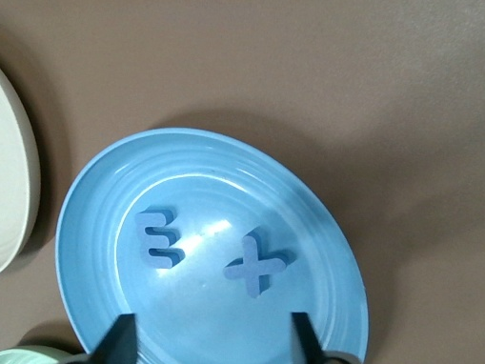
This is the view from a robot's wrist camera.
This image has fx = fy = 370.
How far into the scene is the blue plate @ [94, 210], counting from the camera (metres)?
Roughly 0.24m from the viewpoint.
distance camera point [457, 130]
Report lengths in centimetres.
I'd estimate 17cm.
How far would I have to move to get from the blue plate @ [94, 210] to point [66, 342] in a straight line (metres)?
Approximately 0.14m.
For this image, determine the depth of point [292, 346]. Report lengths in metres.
Roughly 0.14m.
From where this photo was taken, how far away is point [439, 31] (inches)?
I'd say 6in.
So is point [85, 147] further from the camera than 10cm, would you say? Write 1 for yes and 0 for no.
1
